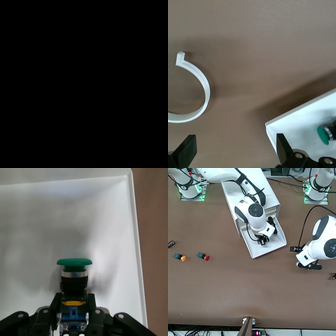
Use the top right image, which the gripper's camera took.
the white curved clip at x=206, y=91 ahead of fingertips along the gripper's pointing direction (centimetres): 15.7
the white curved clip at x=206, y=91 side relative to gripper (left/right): left
